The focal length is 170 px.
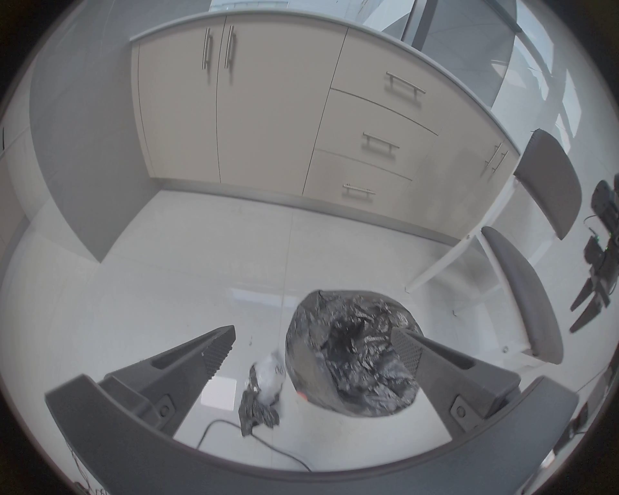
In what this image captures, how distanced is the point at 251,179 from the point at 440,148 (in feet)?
2.670

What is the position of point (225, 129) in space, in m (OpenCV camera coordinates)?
(-0.309, -0.438, 0.498)

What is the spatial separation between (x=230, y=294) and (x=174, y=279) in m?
0.214

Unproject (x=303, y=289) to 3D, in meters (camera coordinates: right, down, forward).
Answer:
(-0.019, 0.149, 0.573)

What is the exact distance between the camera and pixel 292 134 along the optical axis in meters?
0.530

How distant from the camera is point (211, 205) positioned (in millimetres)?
729

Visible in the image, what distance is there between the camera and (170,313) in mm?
397

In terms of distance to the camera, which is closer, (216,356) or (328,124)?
(216,356)

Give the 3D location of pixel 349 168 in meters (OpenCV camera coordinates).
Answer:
(0.163, -0.321, 0.626)

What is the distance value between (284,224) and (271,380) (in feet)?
1.985

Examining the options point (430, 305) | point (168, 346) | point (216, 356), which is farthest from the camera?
point (430, 305)

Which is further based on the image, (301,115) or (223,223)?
(223,223)

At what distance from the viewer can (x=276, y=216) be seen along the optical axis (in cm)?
78.1

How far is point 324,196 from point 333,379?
0.682 meters

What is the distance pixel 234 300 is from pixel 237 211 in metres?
0.437

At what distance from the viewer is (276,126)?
50.7 cm

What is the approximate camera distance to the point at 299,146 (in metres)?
0.566

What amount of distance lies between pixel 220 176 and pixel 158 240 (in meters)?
0.378

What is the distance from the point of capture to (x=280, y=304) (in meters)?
0.520

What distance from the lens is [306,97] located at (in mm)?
430

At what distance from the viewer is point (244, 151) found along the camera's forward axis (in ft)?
1.883

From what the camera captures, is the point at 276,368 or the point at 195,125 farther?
the point at 195,125

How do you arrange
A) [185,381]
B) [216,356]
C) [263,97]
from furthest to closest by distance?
[263,97]
[216,356]
[185,381]
